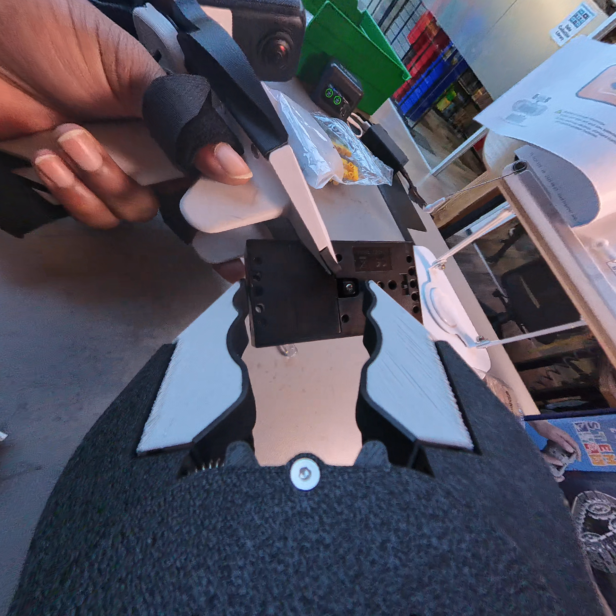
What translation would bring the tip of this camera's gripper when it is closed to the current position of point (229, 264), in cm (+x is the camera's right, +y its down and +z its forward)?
(-4.9, -1.2, 0.8)

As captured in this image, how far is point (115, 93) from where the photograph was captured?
0.107m

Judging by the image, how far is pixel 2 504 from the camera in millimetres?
101

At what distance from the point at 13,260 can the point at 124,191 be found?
0.072 metres

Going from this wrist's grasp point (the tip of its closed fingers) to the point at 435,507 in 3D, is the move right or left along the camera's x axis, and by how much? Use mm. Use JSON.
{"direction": "right", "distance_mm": 23}

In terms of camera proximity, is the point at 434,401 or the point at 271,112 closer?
the point at 434,401

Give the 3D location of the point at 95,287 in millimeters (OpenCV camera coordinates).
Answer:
(-123, -12, 149)

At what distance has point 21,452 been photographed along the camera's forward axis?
0.109 m

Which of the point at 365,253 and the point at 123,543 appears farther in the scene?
the point at 365,253

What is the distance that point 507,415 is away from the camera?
0.067 meters

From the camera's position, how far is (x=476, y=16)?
3147 millimetres

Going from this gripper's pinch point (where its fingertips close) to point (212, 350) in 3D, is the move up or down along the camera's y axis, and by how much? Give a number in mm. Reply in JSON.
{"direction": "down", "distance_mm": 29}

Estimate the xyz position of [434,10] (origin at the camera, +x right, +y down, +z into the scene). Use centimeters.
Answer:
(170.6, -399.8, 347.6)

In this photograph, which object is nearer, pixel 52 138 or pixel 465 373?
pixel 465 373

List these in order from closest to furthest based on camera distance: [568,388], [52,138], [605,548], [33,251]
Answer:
1. [52,138]
2. [33,251]
3. [605,548]
4. [568,388]

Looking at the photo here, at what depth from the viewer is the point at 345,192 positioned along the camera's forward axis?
0.378 metres

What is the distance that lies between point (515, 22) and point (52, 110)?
15.894ft

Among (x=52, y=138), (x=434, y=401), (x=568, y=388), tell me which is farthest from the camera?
(x=568, y=388)

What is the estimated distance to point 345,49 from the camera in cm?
43.9

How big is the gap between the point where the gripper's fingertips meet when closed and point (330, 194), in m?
0.247

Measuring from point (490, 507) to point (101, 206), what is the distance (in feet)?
0.582

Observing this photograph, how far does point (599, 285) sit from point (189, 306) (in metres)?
0.343

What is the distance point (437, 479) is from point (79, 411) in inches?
6.07

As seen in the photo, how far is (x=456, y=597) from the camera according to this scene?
38mm

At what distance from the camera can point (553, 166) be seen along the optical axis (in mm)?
249

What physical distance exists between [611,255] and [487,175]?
2.435 metres

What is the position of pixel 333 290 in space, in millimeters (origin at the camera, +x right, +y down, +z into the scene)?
(14, -10, 145)
